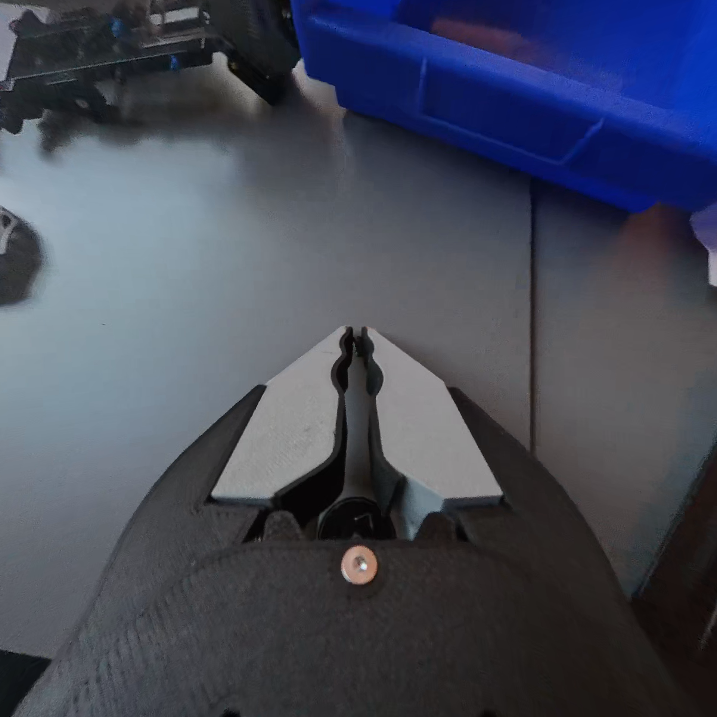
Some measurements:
Q: whether the wheel at (15, 256) is farther from the viewer than the blue bin at (524, 97)
Answer yes or no.
A: yes
Q: whether the point at (603, 335) is farther from the viewer than the point at (211, 161)
Answer yes or no.
A: no
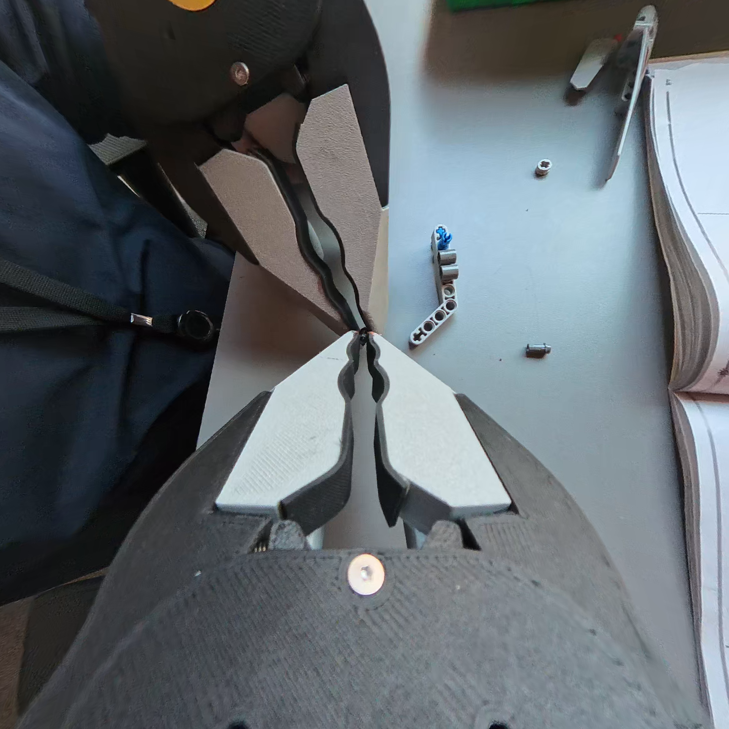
Q: whether the point at (44, 352) is farther from the viewer than the open instruction booklet at (702, 276)
Answer yes or no.
A: yes
Q: whether the point at (493, 565) is farther from the viewer than the point at (459, 361)
Answer yes or no.
A: no
